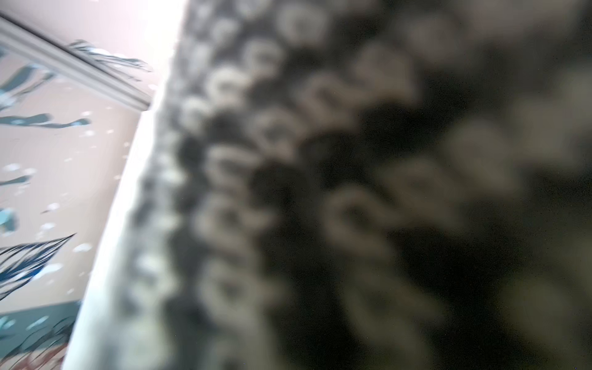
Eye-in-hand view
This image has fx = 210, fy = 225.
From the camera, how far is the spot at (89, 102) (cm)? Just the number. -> 44.8
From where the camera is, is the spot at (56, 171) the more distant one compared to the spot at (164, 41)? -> Yes
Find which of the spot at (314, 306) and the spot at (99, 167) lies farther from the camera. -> spot at (99, 167)
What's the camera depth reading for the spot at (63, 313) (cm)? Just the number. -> 45.4
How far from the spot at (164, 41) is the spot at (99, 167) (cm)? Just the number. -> 32.6
